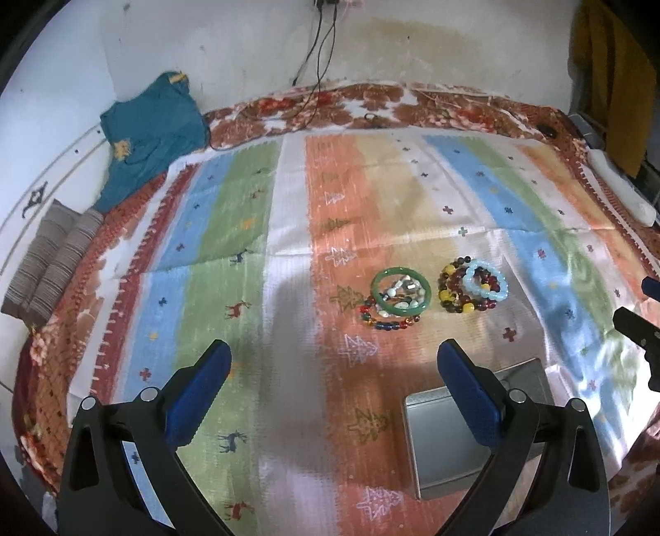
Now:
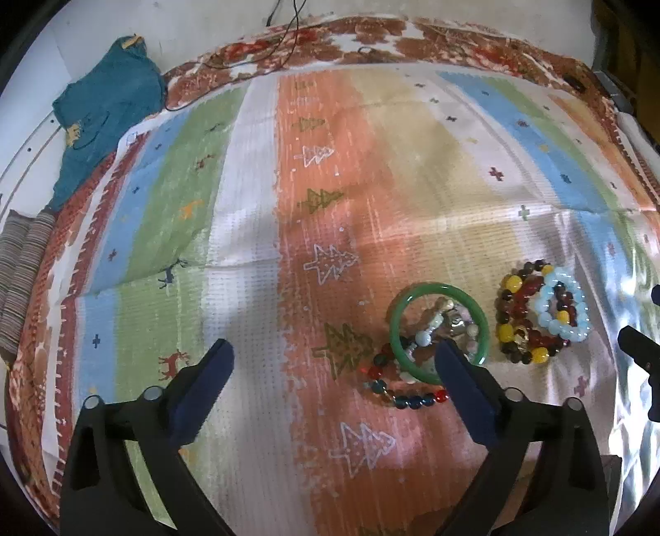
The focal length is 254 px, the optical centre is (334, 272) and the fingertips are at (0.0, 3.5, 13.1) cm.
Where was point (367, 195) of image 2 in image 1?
[363, 222]
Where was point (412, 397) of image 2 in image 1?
[385, 323]
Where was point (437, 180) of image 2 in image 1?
[406, 214]
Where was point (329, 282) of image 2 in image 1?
[340, 266]
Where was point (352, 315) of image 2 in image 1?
[352, 282]
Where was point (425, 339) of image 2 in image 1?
[392, 293]
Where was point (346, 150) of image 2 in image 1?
[352, 196]
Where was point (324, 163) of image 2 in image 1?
[338, 203]
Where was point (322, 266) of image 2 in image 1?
[336, 258]
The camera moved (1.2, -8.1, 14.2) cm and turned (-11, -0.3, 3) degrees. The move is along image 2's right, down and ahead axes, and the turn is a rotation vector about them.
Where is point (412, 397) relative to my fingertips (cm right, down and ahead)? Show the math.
Match in image 1: (385, 323)
Lens distortion: too large to triangulate
Estimated depth: about 14.6 cm
Right of the camera: about 5.1 cm
Down from the camera: about 8.2 cm
From the fingertips = (right, down, depth) - fingertips = (5.1, 8.2, 14.6) - (0.0, 3.5, 13.1) = (5.1, 4.7, 1.5) cm
Between the fingers? no
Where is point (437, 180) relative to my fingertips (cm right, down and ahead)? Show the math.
Match in image 1: (406, 214)
Lens distortion: too large to triangulate
Estimated depth: about 22.1 cm
Right of the camera: about 10.0 cm
Down from the camera: about -8.9 cm
From the fingertips = (right, down, depth) - fingertips = (10.0, -8.9, 22.1) - (0.0, 3.5, 13.1) = (10.0, -12.4, 9.0) cm
Between the fingers? no
